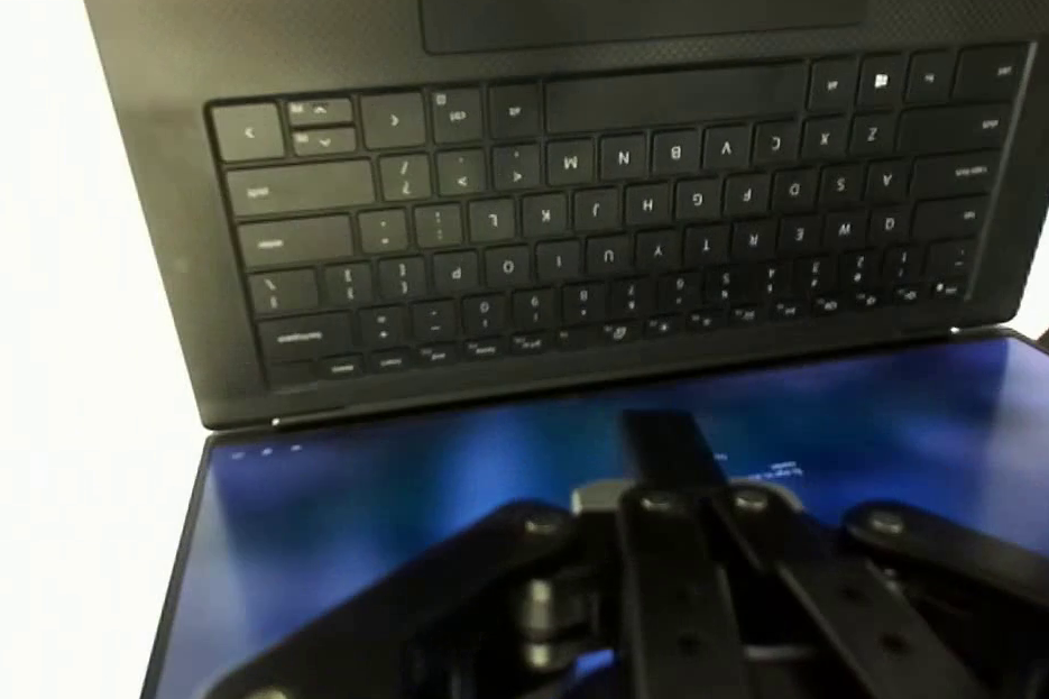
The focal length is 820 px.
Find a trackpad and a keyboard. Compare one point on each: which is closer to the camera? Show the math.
Trackpad: at (494, 8), depth: about 25.5 cm
Keyboard: at (504, 218), depth: about 28.8 cm
Depths: 25.5 < 28.8
Answer: trackpad
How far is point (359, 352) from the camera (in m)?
0.303
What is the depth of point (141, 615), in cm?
35.2
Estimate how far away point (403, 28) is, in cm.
25.3
